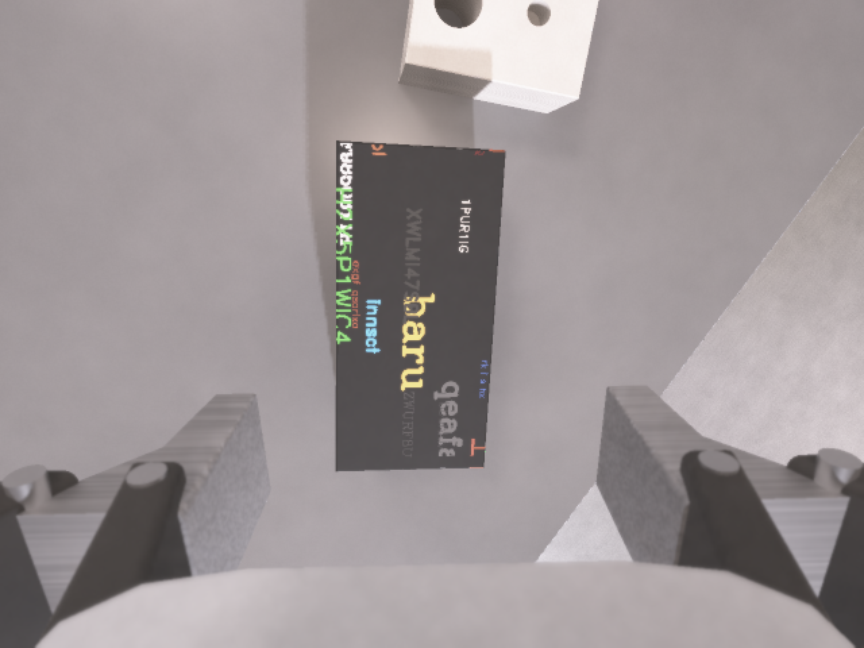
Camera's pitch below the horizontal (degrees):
75°
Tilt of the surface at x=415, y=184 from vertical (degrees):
90°
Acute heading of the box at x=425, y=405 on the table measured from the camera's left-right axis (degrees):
88°
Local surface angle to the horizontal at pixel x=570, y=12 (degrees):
0°
